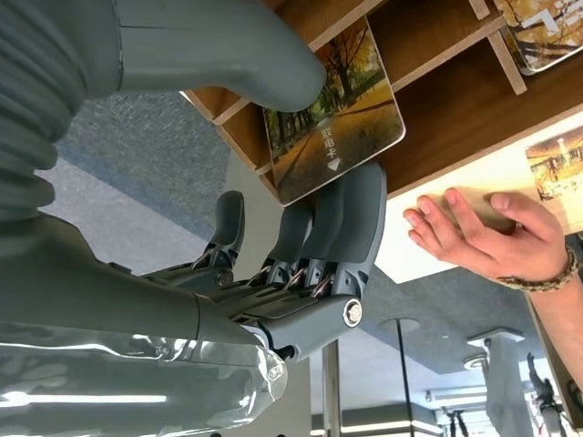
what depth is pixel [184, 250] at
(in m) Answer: About 1.641 meters.
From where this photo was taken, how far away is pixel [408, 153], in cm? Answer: About 12.8 centimeters.
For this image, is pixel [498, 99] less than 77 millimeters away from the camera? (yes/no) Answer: No.
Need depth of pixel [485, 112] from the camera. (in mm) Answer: About 116 millimeters.
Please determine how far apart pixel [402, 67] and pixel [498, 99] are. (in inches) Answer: About 1.3 inches.
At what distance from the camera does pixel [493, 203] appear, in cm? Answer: About 34.2 centimeters.
